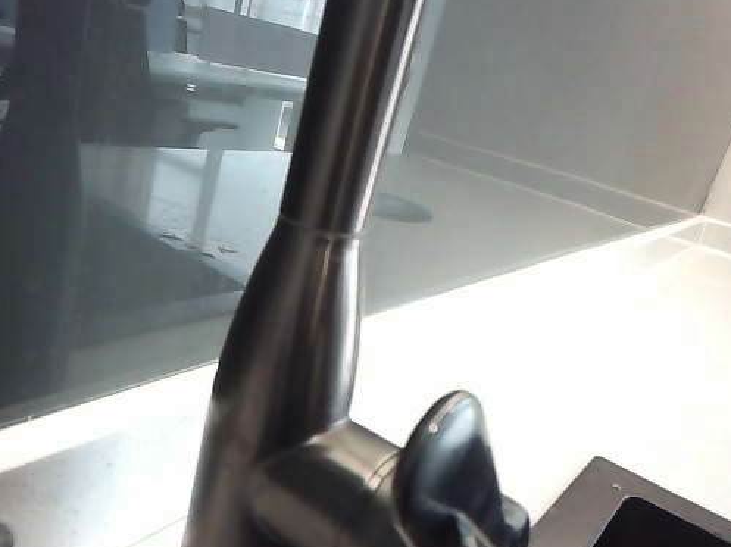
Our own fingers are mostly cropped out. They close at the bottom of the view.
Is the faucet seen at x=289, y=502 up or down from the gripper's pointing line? down
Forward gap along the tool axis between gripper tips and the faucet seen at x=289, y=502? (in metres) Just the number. 0.060
